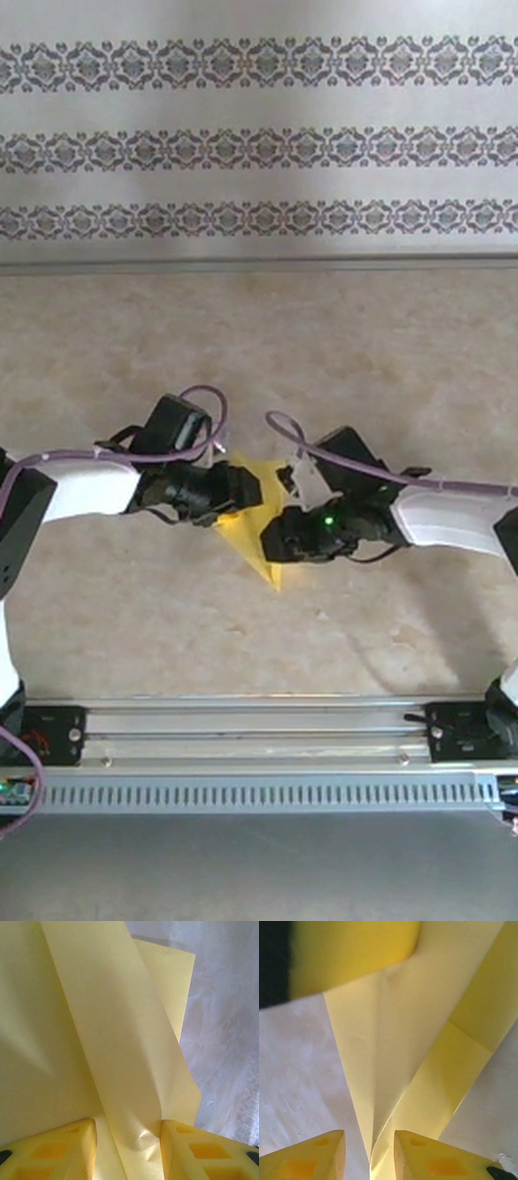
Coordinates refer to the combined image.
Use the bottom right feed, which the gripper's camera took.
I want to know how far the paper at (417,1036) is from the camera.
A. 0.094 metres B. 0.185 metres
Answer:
A
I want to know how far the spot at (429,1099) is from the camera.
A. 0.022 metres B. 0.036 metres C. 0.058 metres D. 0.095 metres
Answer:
D
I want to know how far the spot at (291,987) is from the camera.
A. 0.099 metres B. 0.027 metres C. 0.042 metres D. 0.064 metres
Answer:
C
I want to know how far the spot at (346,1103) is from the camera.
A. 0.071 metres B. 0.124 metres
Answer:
B
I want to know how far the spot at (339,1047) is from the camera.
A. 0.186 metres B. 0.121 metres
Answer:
B
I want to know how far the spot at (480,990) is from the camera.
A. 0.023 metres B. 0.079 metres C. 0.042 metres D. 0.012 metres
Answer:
B
